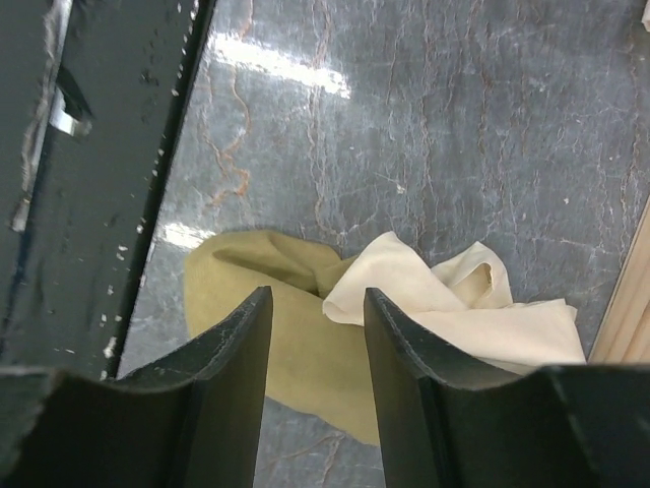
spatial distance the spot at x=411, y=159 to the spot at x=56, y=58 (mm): 195
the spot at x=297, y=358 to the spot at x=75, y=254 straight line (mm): 139
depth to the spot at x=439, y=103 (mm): 217
